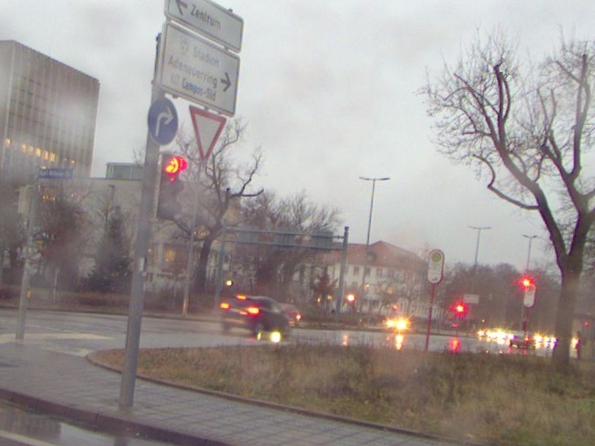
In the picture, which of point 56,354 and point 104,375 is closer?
point 104,375

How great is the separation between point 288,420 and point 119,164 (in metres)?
3.88

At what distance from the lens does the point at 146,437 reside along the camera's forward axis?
9.58 m

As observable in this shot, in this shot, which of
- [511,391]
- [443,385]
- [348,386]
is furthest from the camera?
[511,391]

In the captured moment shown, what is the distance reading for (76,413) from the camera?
33.2 feet

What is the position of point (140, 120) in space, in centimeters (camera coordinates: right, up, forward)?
(-202, 126, 1103)

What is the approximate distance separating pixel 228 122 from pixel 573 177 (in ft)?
58.2

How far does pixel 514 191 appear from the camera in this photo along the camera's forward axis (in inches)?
1020

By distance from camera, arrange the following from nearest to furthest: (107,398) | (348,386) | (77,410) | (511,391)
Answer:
(77,410), (107,398), (348,386), (511,391)

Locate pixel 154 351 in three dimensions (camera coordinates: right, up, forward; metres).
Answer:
(-2.89, -2.47, 17.10)

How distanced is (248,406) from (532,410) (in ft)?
14.5

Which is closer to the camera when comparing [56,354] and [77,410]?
[77,410]

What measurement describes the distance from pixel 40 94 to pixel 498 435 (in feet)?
23.7

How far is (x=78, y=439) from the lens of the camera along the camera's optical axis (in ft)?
28.1

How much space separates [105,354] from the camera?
15.9 metres

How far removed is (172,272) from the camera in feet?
221

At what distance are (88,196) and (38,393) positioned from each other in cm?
259

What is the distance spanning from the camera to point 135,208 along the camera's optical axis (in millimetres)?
11064

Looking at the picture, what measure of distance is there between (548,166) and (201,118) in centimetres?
1707

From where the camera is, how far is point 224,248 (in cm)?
7367

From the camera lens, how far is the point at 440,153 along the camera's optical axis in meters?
26.5

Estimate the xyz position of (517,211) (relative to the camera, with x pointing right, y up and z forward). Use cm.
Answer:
(596, 24, 2555)

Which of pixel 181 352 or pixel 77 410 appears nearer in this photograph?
pixel 77 410
